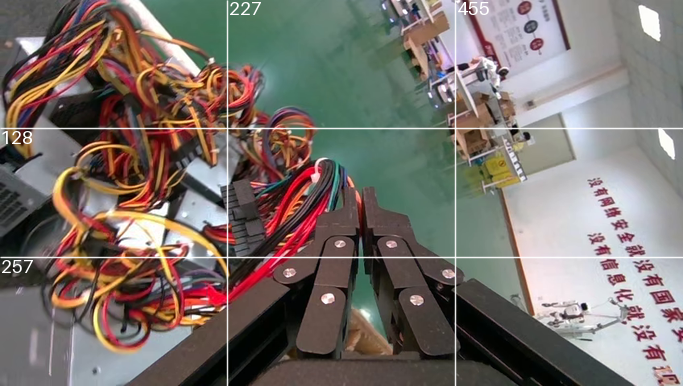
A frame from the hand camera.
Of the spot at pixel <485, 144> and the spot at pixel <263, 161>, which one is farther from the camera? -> the spot at pixel <485, 144>
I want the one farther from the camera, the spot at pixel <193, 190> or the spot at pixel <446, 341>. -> the spot at pixel <193, 190>
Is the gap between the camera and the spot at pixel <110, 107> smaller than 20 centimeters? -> no
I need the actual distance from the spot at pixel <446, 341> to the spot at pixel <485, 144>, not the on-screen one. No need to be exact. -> 598 centimeters
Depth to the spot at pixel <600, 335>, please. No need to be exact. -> 427 centimeters
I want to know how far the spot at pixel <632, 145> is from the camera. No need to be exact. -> 541 centimeters
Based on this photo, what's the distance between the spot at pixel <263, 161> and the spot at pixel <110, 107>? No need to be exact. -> 19 centimeters
